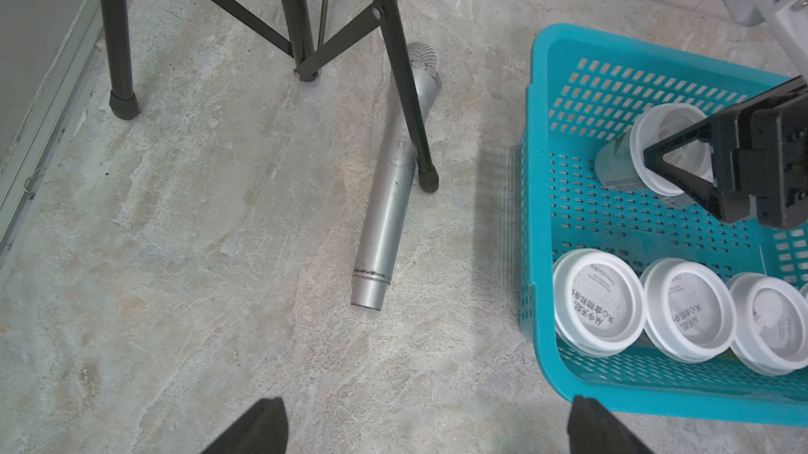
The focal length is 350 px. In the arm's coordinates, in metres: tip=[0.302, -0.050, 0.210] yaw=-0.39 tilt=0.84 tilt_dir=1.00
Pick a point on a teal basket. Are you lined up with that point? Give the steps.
Teal basket: at (531, 206)
Where the gripper would land if it went straight down: (382, 366)
Error right in the image ≈ 0.086 m
Error up in the image ≈ 0.094 m
Image right, in the arm's axes = (cos(yaw), sin(yaw)) = (cos(-0.39), sin(-0.39)) = (0.925, -0.380)
Image up, in the arm's axes = (-sin(yaw), cos(yaw)) = (0.380, 0.925)
Move = error right × image right + error up × image up = 0.086 × (0.925, -0.380) + 0.094 × (0.380, 0.925) = (0.115, 0.054) m
New position = tip + move = (0.302, -0.050) + (0.115, 0.054) = (0.417, 0.004) m
Length of the move = √(0.115² + 0.054²) = 0.127 m
Lined up (within 0.02 m)? 0.127 ≥ 0.02, so no
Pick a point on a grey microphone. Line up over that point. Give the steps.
Grey microphone: at (393, 185)
Where the gripper would land if it went straight down: (382, 366)
Error right in the image ≈ 0.001 m
Error up in the image ≈ 0.131 m
Image right, in the arm's axes = (cos(yaw), sin(yaw)) = (cos(-0.39), sin(-0.39)) = (0.925, -0.380)
Image up, in the arm's axes = (-sin(yaw), cos(yaw)) = (0.380, 0.925)
Move = error right × image right + error up × image up = 0.001 × (0.925, -0.380) + 0.131 × (0.380, 0.925) = (0.051, 0.121) m
New position = tip + move = (0.302, -0.050) + (0.051, 0.121) = (0.353, 0.071) m
Length of the move = √(0.051² + 0.121²) = 0.131 m
Lined up to begin with (within 0.02 m)? 0.131 ≥ 0.02, so no
